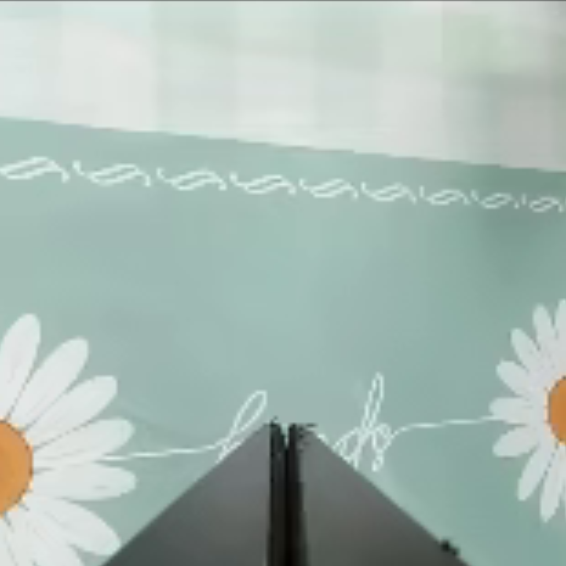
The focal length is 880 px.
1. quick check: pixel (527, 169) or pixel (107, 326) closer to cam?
Pixel (107, 326).
